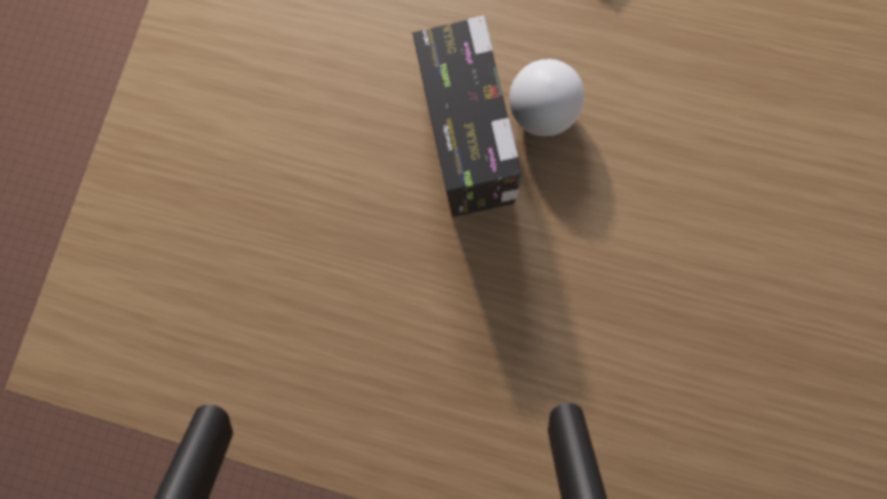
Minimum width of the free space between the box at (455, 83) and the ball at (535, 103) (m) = 0.011
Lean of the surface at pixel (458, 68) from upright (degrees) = 90
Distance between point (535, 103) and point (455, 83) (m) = 0.065
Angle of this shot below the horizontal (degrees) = 80
